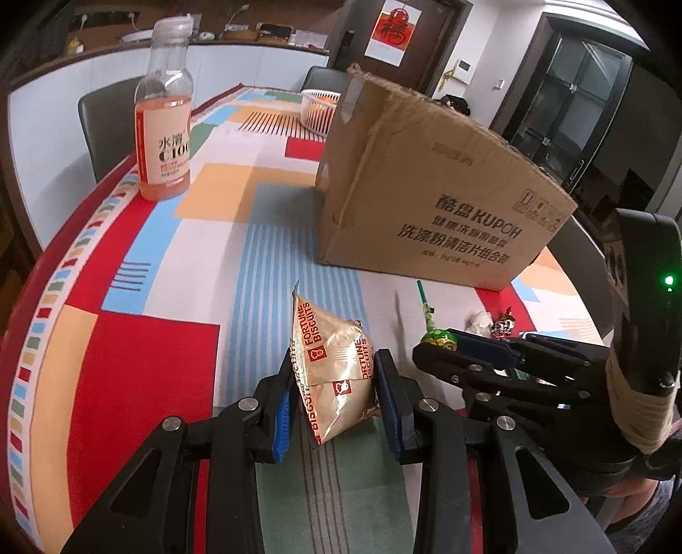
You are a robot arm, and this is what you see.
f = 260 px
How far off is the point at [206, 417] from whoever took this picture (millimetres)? approx. 122 millimetres
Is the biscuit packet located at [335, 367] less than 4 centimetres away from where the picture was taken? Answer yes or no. no
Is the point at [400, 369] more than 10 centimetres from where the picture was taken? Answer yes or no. yes
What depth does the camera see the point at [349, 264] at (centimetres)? approx. 22.4 centimetres
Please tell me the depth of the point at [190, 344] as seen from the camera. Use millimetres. approx. 146 millimetres
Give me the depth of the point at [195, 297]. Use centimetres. approx. 16.8 centimetres
